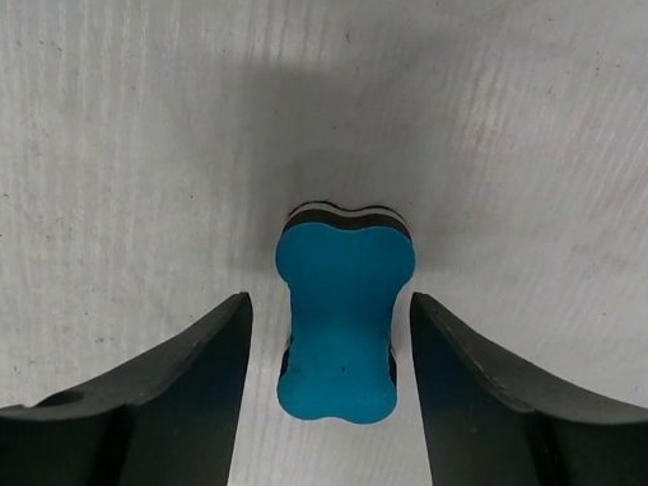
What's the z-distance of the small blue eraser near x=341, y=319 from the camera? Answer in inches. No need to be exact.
6 in.
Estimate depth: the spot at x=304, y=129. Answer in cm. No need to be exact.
15 cm.
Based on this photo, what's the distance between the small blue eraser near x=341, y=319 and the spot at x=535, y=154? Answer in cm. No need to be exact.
8 cm.
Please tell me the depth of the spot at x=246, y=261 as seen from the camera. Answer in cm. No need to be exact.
17 cm.
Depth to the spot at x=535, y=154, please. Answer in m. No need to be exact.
0.15 m.
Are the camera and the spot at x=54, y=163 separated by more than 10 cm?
Yes.
